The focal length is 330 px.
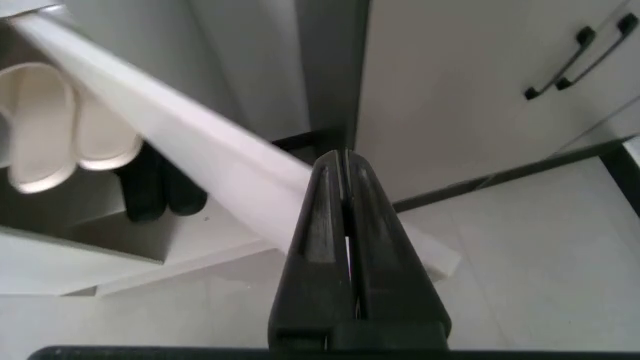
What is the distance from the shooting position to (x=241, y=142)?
16.2 centimetres

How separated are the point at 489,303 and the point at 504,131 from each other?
57.3 centimetres

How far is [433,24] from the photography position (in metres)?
0.297

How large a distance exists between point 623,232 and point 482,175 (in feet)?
1.720

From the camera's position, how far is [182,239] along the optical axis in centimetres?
84.6

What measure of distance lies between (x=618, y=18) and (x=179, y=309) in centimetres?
109.8

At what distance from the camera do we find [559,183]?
1.028 metres

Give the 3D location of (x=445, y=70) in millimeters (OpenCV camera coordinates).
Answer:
(147, -124, 375)

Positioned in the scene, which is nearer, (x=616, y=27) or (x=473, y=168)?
(x=616, y=27)

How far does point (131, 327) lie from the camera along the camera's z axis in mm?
930

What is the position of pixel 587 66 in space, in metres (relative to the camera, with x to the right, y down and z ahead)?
(0.394, -0.163, 0.472)

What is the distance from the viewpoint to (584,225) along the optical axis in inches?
39.15

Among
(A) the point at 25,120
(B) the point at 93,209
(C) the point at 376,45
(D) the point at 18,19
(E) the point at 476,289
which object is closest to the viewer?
(D) the point at 18,19

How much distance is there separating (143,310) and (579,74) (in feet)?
3.734

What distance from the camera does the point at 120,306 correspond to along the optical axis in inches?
37.31

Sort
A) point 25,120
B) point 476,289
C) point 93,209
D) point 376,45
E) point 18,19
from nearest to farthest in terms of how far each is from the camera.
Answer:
point 18,19 → point 376,45 → point 25,120 → point 93,209 → point 476,289

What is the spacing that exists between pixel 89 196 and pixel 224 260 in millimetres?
432

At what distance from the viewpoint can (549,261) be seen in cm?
96.9

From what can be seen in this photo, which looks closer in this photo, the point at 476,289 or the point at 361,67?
the point at 361,67

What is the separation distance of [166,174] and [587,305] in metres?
1.175

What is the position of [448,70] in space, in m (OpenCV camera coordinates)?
(0.151, -0.125, 0.376)

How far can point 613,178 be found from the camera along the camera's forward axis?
102.8cm

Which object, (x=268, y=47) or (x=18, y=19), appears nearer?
(x=18, y=19)
